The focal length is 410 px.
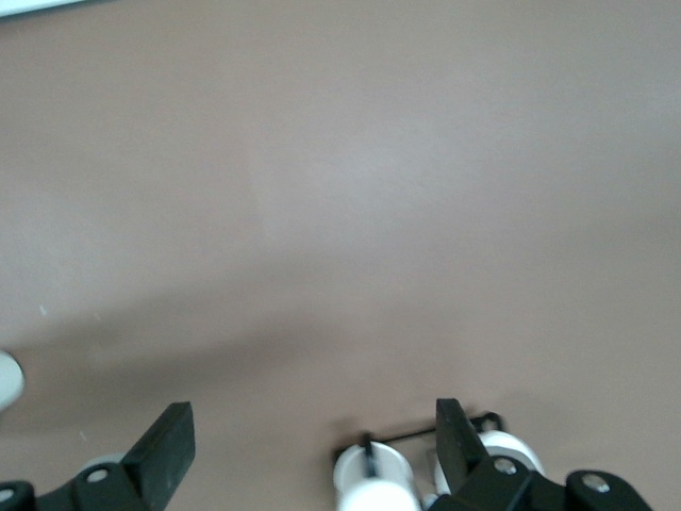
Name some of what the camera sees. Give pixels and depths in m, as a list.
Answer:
- mugs [372, 484]: 0.452 m

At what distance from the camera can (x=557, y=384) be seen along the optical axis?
60.4 centimetres

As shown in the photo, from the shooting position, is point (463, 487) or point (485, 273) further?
point (485, 273)

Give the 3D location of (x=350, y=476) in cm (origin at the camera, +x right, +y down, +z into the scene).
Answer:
(0.9, 26.1, 48.8)

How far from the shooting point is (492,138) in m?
0.556

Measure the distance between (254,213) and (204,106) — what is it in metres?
0.152

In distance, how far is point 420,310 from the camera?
58.0 centimetres

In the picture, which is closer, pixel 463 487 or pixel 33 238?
pixel 463 487

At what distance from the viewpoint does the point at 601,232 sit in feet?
1.899

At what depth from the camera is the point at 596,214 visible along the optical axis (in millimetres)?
576

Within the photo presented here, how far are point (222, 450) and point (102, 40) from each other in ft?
1.887

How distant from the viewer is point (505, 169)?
562 millimetres

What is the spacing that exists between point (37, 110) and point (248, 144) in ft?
0.893

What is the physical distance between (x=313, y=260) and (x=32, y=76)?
16.86 inches

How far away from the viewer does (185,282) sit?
22.08 inches

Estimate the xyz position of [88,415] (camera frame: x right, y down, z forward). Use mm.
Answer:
(-359, 224, 576)

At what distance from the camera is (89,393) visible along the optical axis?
0.572m

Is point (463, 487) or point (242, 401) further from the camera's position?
point (242, 401)
